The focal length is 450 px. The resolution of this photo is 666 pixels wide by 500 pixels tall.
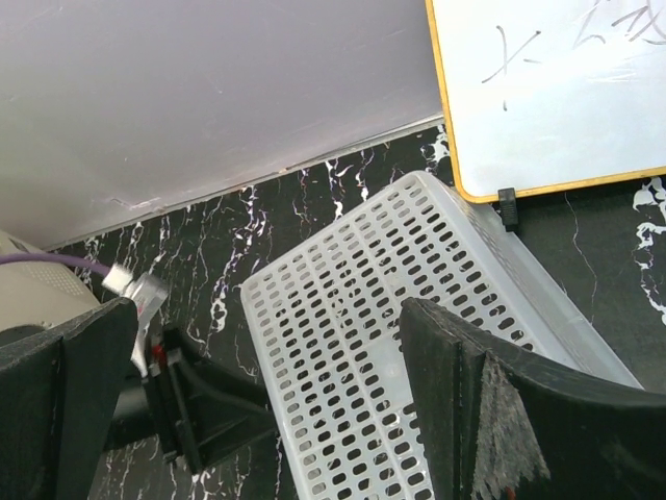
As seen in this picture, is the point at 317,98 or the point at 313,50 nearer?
the point at 313,50

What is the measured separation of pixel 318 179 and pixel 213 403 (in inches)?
11.77

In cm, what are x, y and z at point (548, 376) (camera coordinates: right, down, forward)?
(3.9, 2.3, 8.5)

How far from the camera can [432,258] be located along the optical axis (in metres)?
0.334

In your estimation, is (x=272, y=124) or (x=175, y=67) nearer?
(x=175, y=67)

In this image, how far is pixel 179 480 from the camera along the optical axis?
1.507 feet

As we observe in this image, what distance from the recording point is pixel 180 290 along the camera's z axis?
58.0 cm

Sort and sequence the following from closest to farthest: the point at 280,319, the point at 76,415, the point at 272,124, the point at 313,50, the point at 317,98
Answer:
1. the point at 76,415
2. the point at 280,319
3. the point at 313,50
4. the point at 317,98
5. the point at 272,124

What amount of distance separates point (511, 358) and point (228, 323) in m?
0.459

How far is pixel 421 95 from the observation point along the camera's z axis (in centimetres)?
50.6

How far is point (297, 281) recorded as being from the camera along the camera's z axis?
0.376m

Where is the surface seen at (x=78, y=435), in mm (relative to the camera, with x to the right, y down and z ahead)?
(-60, 44, 101)

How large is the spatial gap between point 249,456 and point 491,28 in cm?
44.6

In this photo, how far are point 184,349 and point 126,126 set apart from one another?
318 mm

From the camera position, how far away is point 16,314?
50.5cm

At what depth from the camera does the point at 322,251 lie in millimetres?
378

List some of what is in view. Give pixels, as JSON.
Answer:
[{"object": "basket", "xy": [390, 343]}]

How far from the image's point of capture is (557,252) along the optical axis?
1.303 feet
